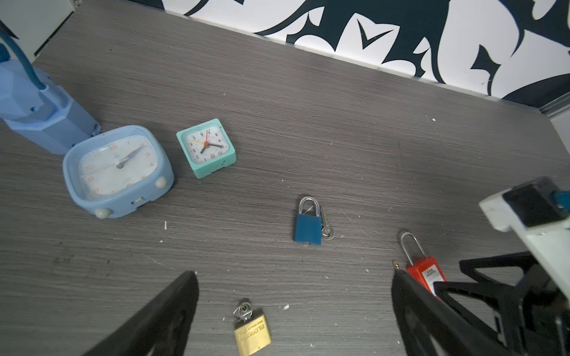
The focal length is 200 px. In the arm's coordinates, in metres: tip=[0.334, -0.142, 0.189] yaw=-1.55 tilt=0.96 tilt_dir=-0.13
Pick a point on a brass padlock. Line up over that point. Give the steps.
Brass padlock: pixel (252, 334)
Where the gripper would land: (259, 282)
Error right in the image ≈ -0.005 m
Error up in the image ≈ -0.047 m
Image right, in the arm's axes = (cos(yaw), sin(yaw)) = (cos(-1.55), sin(-1.55)) = (0.021, -1.000)
Image up, in the arm's axes = (-sin(yaw), cos(yaw)) = (1.000, 0.021)
Move = error right × image right + error up × image up = -0.005 × (0.021, -1.000) + (-0.047) × (1.000, 0.021) = (-0.047, 0.004) m
Target = tip + move = (0.334, -0.142) + (-0.047, 0.004) = (0.287, -0.138) m
Distance to move = √((-0.047)² + 0.004²) = 0.047 m
Lined up before the move (within 0.02 m)? 0.047 ≥ 0.02, so no
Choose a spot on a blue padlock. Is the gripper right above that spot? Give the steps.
Blue padlock: pixel (309, 224)
Where the gripper would land: (259, 282)
Error right in the image ≈ 0.062 m
Error up in the image ≈ 0.067 m
Image right, in the arm's axes = (cos(yaw), sin(yaw)) = (cos(-1.55), sin(-1.55)) = (0.021, -1.000)
Image up, in the arm's axes = (-sin(yaw), cos(yaw)) = (1.000, 0.021)
Move = error right × image right + error up × image up = 0.062 × (0.021, -1.000) + 0.067 × (1.000, 0.021) = (0.068, -0.061) m
Target = tip + move = (0.334, -0.142) + (0.068, -0.061) = (0.402, -0.203) m
Distance to move = √(0.068² + (-0.061)²) = 0.091 m
Lined up (within 0.02 m)? 0.091 ≥ 0.02, so no
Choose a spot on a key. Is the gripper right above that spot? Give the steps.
Key: pixel (327, 230)
Where the gripper would land: (259, 282)
Error right in the image ≈ 0.092 m
Error up in the image ≈ 0.062 m
Image right, in the arm's axes = (cos(yaw), sin(yaw)) = (cos(-1.55), sin(-1.55)) = (0.021, -1.000)
Image up, in the arm's axes = (-sin(yaw), cos(yaw)) = (1.000, 0.021)
Move = error right × image right + error up × image up = 0.092 × (0.021, -1.000) + 0.062 × (1.000, 0.021) = (0.064, -0.091) m
Target = tip + move = (0.334, -0.142) + (0.064, -0.091) = (0.398, -0.233) m
Distance to move = √(0.064² + (-0.091)²) = 0.111 m
Lined up (within 0.02 m)? 0.111 ≥ 0.02, so no
